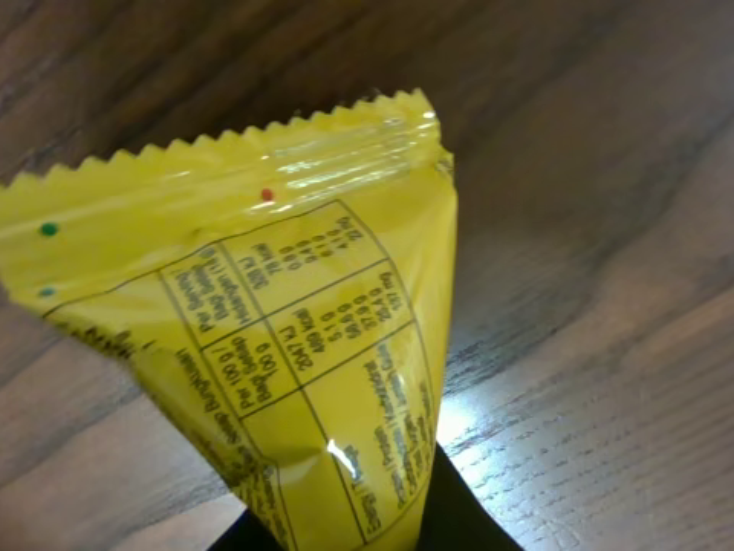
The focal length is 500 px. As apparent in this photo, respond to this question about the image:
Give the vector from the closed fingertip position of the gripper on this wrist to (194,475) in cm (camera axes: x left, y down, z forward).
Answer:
(3.4, 0.7, 0.8)

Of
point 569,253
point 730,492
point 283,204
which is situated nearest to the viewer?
point 283,204

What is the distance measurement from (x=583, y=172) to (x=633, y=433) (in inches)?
2.28

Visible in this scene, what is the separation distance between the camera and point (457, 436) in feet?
0.332

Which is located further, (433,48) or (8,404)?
(8,404)

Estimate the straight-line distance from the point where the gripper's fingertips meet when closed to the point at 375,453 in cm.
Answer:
3.8

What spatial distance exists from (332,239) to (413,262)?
1.1 centimetres

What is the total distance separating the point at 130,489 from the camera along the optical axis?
103 mm

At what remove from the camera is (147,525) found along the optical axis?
0.107 meters

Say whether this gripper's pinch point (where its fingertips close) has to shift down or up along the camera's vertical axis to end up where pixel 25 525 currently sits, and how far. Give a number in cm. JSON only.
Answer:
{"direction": "down", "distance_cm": 2.0}

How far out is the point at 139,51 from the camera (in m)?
0.072

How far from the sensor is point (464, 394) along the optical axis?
0.097 m

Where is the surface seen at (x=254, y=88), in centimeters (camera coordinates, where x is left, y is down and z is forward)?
(1.7, -2.8, 7.4)

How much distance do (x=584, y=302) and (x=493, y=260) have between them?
0.020 metres

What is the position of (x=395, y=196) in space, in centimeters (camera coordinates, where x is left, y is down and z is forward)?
(-0.4, -1.1, 6.7)

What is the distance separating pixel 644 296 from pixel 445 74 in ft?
0.178

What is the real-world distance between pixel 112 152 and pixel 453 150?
5.4 cm

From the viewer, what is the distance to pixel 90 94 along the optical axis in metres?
0.073

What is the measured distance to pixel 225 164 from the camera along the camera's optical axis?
0.060m

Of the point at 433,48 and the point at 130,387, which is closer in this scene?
the point at 433,48

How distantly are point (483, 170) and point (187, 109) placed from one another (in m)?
0.048

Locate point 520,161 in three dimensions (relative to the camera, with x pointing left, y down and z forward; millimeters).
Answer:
(-25, -18, 81)

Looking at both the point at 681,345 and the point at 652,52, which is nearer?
the point at 652,52

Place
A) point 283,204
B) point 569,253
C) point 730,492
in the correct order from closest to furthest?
point 283,204 < point 569,253 < point 730,492

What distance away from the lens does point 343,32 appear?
7.2 centimetres

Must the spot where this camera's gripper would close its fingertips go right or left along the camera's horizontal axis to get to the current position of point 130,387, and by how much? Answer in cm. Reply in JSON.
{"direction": "left", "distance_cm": 4.3}

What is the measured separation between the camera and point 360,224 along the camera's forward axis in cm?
6.4
